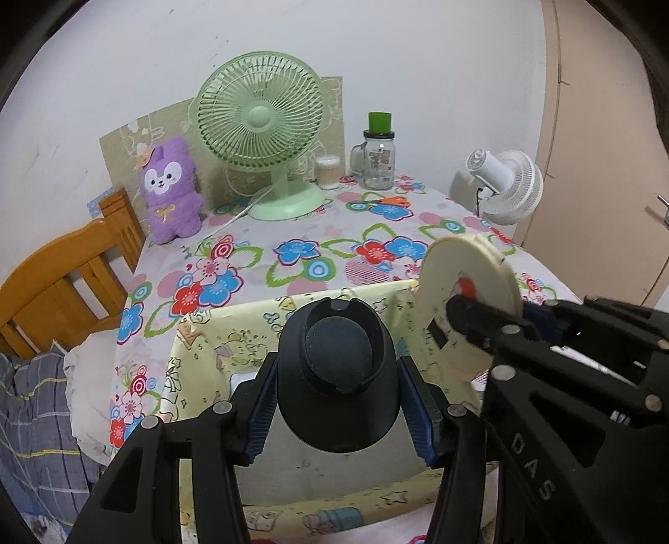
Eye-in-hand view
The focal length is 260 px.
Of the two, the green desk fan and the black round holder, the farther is the green desk fan.
